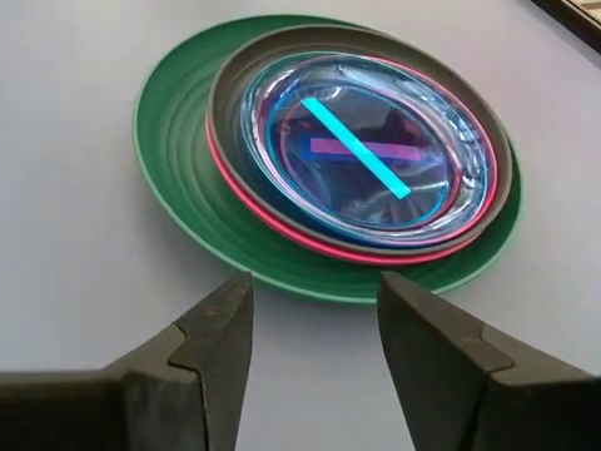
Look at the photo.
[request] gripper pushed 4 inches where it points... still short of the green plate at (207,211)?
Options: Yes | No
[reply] Yes
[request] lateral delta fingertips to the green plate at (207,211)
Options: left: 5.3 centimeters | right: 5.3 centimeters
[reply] left: 5.3 centimeters
